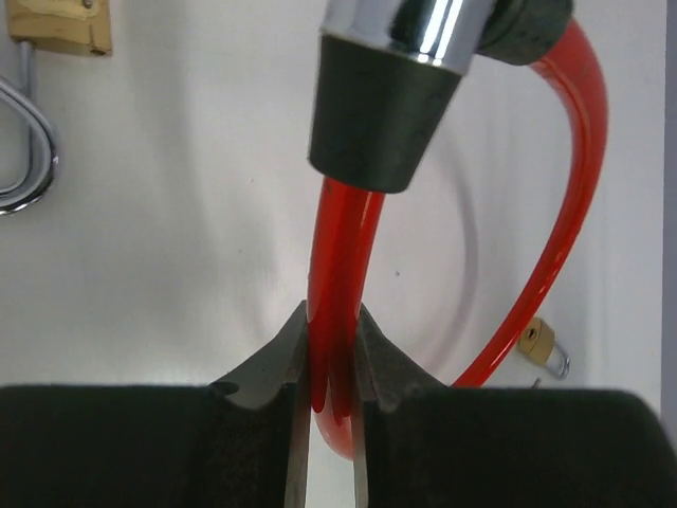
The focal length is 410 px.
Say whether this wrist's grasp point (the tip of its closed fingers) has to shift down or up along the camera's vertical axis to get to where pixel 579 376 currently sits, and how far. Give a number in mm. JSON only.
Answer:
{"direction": "down", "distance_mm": 83}

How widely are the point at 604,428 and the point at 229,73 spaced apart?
18.9cm

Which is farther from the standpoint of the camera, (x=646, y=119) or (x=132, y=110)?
(x=646, y=119)

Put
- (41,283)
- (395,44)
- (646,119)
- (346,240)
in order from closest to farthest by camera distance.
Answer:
(395,44) → (346,240) → (41,283) → (646,119)

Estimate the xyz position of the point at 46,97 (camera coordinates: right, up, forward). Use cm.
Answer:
(-10.5, 5.8, 14.5)

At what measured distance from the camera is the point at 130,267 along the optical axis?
0.535 feet

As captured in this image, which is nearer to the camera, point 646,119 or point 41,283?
point 41,283

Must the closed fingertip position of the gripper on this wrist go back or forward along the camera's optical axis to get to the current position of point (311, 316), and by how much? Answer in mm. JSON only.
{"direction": "back", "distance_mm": 51}

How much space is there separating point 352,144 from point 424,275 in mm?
191

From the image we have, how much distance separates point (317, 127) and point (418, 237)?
0.183 m

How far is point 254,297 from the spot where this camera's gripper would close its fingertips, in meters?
0.056

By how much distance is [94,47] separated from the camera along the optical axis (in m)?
0.147

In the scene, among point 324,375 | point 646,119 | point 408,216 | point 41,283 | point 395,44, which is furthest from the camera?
point 646,119

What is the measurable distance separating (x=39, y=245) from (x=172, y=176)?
0.177ft

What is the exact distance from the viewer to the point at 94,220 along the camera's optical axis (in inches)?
6.12

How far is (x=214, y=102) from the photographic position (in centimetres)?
17.7

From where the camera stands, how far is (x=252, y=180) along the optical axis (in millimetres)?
188

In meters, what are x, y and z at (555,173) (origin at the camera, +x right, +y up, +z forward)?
(0.168, 0.068, 0.320)

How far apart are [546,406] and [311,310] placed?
2.68 inches

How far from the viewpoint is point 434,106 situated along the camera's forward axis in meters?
0.064

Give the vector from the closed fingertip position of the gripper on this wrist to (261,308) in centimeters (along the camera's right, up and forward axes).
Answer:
(-3.4, -0.4, 4.5)

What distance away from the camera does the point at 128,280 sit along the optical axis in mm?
163

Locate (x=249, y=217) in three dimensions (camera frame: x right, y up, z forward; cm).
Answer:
(-4.2, 2.0, 18.8)

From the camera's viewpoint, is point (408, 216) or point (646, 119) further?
point (646, 119)

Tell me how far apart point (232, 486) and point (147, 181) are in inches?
5.80

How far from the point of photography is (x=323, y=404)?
11.8 cm

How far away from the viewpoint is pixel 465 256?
0.880 feet
